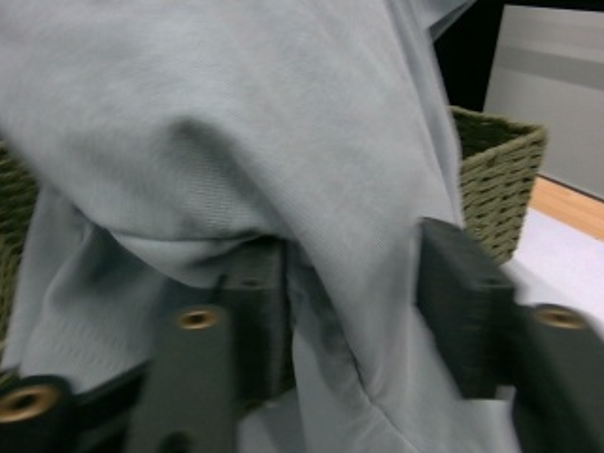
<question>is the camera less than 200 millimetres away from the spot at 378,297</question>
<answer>Yes</answer>
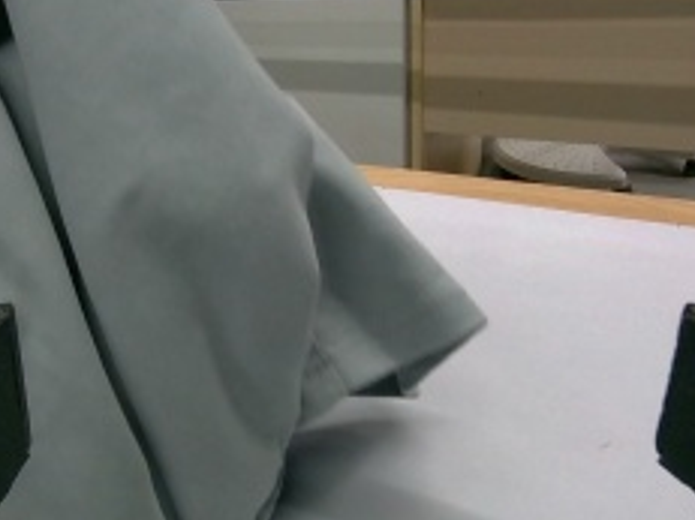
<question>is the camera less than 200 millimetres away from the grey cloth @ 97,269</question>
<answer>Yes</answer>
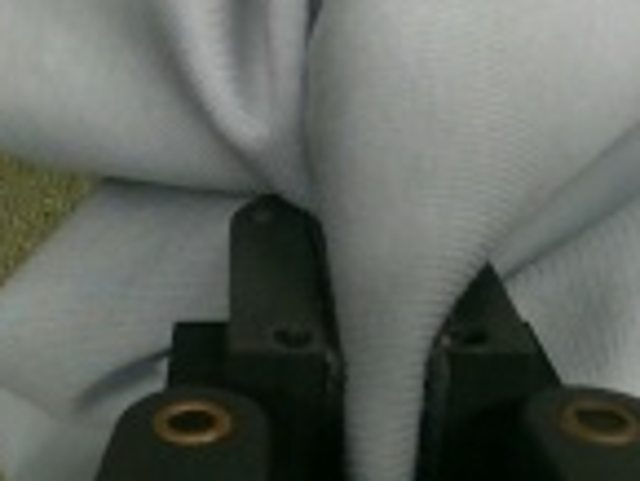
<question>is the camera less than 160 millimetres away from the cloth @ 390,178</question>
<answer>Yes</answer>
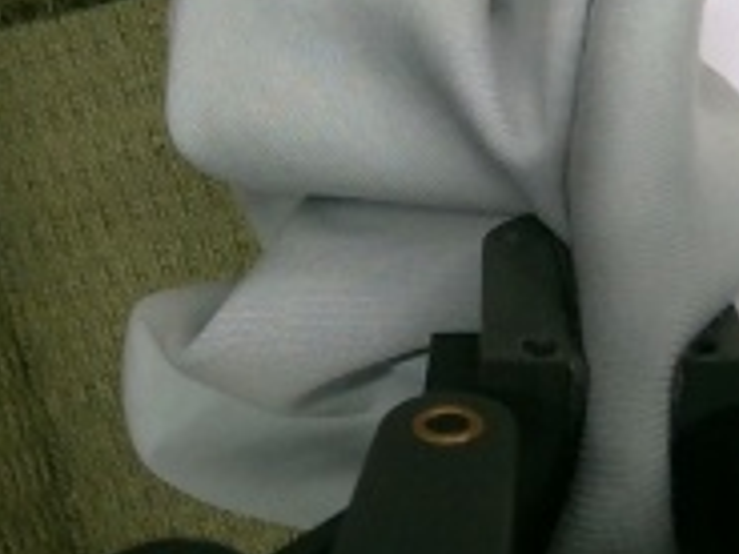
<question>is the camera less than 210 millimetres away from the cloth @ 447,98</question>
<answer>Yes</answer>
